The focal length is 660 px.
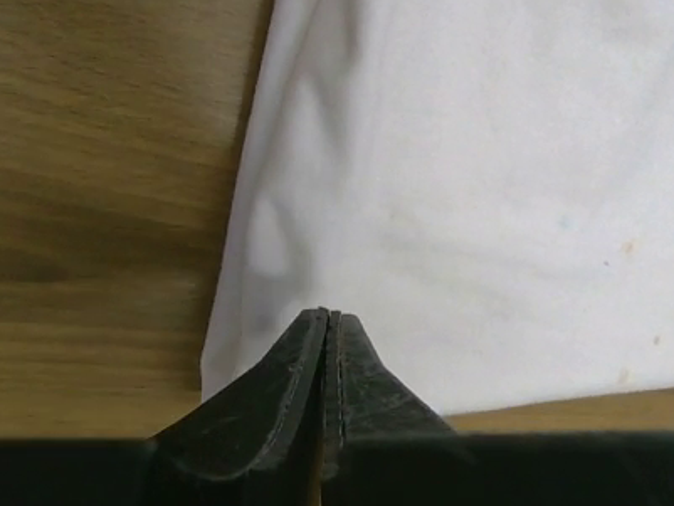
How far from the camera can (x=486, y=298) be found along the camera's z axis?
0.635 feet

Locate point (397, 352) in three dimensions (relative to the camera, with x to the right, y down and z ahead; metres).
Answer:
(0.018, 0.029, 0.191)

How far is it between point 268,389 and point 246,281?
66mm

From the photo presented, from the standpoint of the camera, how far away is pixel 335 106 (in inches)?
5.75

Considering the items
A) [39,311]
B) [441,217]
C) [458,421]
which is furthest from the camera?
[458,421]

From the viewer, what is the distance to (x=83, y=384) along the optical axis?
163mm

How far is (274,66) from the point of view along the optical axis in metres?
0.143

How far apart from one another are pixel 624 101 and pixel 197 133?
0.380 feet

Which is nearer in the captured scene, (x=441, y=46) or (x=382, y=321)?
(x=441, y=46)

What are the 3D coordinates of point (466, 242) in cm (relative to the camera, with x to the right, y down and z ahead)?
(3.6, -0.3, 18.1)

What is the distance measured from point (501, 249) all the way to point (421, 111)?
0.171 ft

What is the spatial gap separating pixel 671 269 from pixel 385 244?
4.50 inches

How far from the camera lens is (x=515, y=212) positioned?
0.183 m

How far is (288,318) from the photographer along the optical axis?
0.550 feet

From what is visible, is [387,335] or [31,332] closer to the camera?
[31,332]

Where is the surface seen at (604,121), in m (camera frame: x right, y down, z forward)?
(0.074, -0.036, 0.179)

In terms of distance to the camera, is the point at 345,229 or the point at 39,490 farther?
the point at 345,229

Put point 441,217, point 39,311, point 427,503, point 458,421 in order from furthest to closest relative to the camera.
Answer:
point 458,421 → point 441,217 → point 39,311 → point 427,503

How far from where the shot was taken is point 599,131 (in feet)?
0.591

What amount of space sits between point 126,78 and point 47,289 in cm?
5.1

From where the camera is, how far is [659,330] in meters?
0.234

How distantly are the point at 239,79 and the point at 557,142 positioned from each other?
0.088m

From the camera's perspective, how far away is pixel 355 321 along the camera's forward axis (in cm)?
13.5
